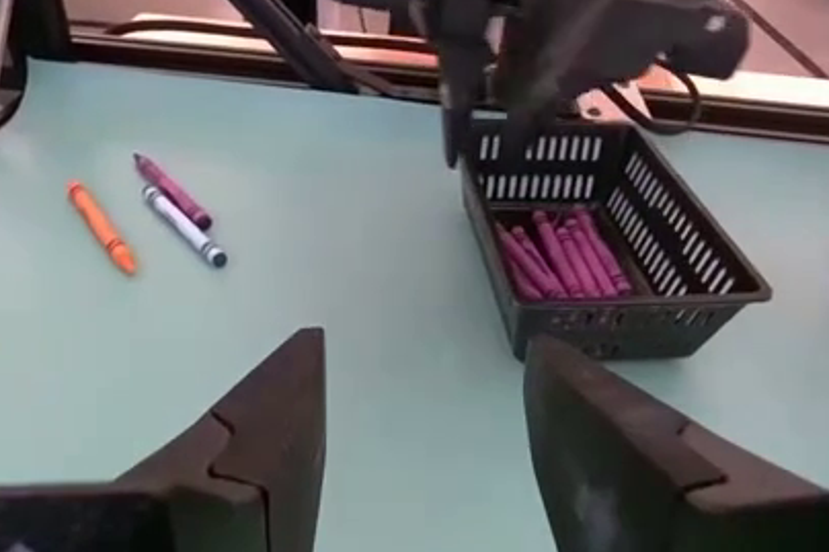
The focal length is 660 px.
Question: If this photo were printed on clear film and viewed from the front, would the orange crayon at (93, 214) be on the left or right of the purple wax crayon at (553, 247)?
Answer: left

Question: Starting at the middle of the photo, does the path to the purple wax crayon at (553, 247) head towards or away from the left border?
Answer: away from

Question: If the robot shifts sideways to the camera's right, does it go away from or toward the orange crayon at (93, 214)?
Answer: away from

